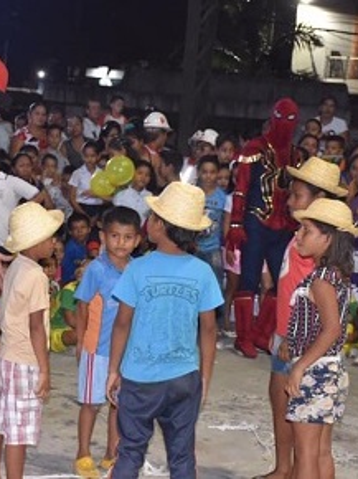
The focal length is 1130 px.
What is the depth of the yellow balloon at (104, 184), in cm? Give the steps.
Opposite edges: (101, 170), (101, 198)
True size: about 25.2 cm
Size in the image = 198 - 170 = 28 px
Distance = focal length * true size / size in the image = 1130 * 25.2 / 28 = 1017.0 cm
